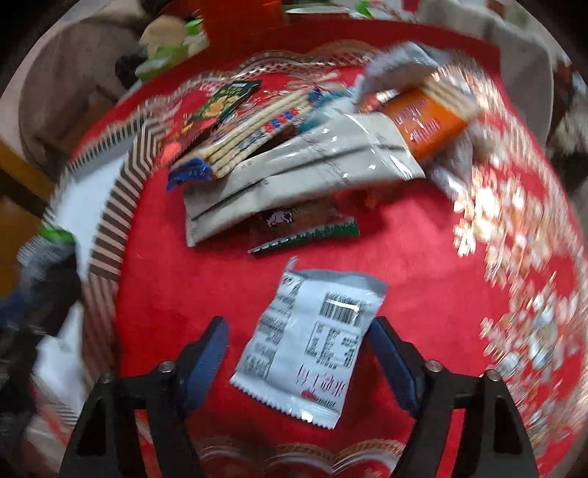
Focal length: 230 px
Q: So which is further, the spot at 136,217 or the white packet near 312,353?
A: the spot at 136,217
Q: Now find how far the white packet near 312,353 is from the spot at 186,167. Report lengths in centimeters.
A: 12.2 centimeters
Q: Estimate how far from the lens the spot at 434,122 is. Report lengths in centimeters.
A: 10.5 centimeters
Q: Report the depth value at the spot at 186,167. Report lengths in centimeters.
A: 11.1 centimeters
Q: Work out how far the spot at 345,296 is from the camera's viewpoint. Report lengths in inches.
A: 4.2 inches
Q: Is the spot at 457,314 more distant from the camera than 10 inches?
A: no
